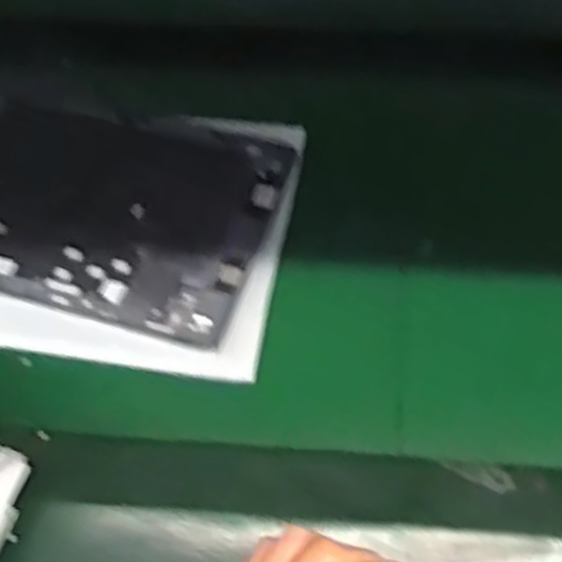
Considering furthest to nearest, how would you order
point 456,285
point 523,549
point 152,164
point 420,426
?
point 152,164 > point 456,285 > point 420,426 > point 523,549

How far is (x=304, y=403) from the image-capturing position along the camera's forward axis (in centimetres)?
51.2

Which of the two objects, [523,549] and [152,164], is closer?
[523,549]

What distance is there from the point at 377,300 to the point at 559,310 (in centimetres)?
11.3

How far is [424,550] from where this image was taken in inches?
17.63

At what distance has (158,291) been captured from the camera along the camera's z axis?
55.6cm

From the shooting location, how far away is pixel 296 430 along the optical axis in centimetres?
50.3

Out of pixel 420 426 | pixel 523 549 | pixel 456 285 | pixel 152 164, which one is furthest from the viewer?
pixel 152 164

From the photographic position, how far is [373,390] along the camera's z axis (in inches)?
20.35

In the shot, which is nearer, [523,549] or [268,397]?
[523,549]

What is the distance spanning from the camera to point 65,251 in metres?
0.577

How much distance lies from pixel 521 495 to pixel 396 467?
0.070 metres

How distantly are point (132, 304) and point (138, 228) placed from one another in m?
0.060

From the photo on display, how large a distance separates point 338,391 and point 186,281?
0.125 meters

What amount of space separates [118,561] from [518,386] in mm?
251

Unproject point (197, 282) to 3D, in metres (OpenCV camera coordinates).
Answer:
(-0.054, 0.001, 0.561)

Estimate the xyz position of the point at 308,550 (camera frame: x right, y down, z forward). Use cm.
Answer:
(1.2, 12.2, 38.6)

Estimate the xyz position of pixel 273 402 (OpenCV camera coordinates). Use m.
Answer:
(-0.004, 0.072, 0.513)

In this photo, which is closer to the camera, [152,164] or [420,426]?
[420,426]

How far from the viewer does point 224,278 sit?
1.832ft

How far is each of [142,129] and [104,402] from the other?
21.7 centimetres

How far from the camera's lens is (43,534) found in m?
0.455

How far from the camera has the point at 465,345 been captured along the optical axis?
0.529 meters
